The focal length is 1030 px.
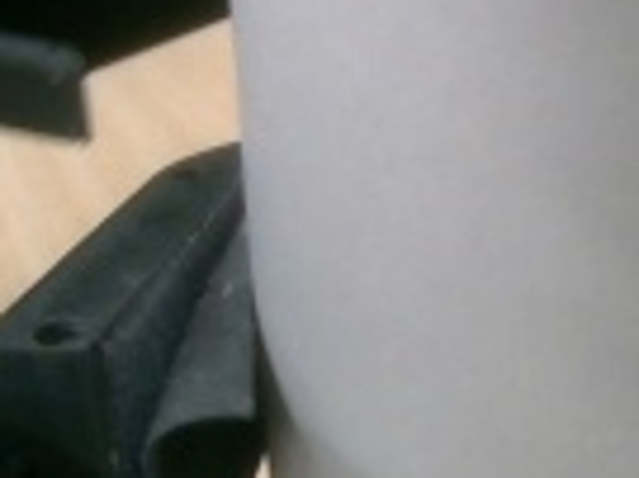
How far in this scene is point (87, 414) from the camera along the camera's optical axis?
71mm

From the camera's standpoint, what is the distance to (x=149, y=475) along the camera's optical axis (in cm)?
7.3

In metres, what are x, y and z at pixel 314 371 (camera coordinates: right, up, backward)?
(0.000, -0.008, -0.069)

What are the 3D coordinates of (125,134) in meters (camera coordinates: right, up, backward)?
(-0.083, 0.048, -0.497)

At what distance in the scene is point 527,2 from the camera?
4.7 centimetres

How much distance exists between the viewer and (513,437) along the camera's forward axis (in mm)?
58

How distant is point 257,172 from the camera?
0.228 feet

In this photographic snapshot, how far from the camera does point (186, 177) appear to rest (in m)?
0.094

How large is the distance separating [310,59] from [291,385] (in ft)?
0.081

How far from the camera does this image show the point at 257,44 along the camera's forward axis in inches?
2.50

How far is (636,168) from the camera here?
0.048m

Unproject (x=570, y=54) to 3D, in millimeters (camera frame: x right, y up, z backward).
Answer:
(12, 9, -47)

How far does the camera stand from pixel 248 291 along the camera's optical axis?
84 mm
